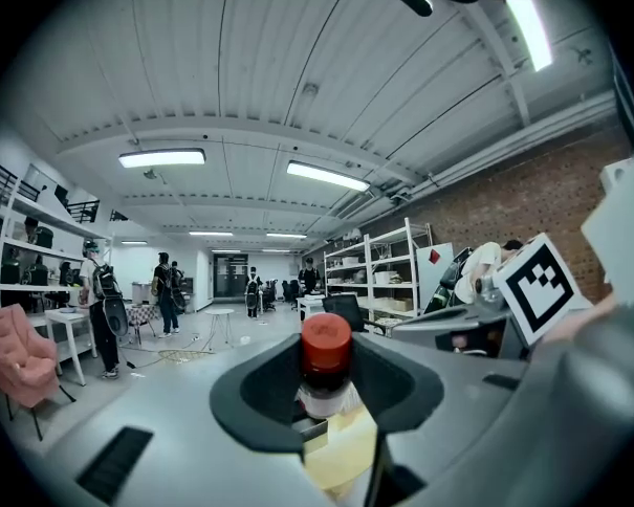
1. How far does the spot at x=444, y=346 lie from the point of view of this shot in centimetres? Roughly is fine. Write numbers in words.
Twelve centimetres.
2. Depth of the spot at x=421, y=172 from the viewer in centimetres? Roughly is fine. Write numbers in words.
Two hundred thirty-eight centimetres.
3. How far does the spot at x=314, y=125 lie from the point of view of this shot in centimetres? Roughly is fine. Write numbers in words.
One hundred sixty-one centimetres.
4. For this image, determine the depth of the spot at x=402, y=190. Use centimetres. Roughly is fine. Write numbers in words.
Two hundred forty-nine centimetres.
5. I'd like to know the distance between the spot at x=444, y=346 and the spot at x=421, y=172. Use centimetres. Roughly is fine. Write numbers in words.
Three hundred twenty-eight centimetres.
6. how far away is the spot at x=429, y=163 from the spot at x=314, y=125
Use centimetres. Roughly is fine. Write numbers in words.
One hundred ninety-nine centimetres.
